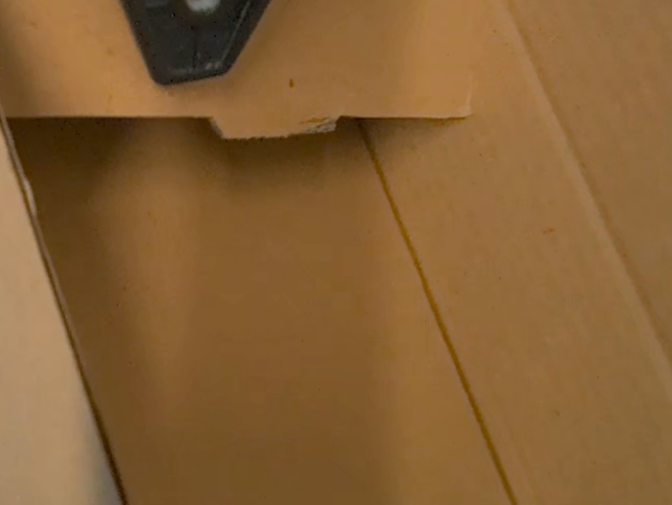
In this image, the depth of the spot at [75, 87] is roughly 10.7cm.
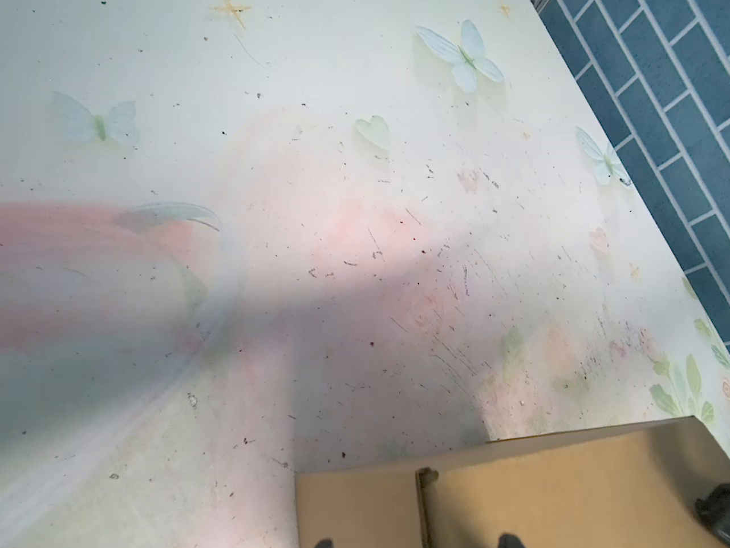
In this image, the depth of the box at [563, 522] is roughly 9.9cm.
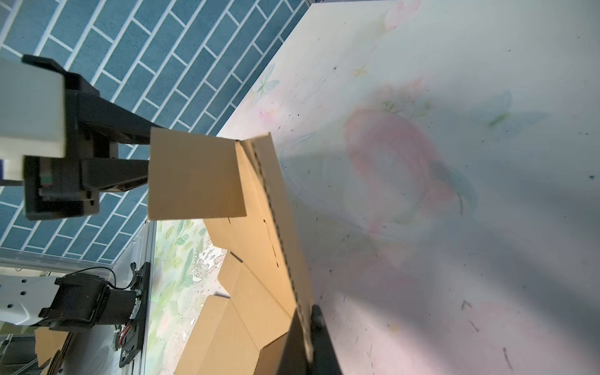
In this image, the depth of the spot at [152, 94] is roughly 52.9cm.
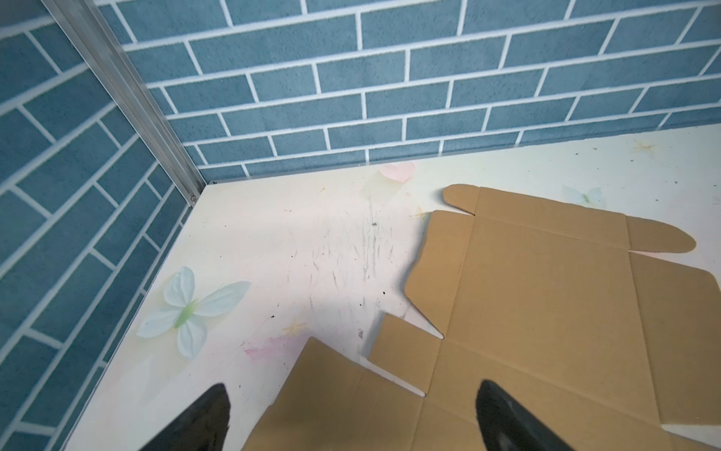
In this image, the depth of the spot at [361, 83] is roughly 35.5cm.
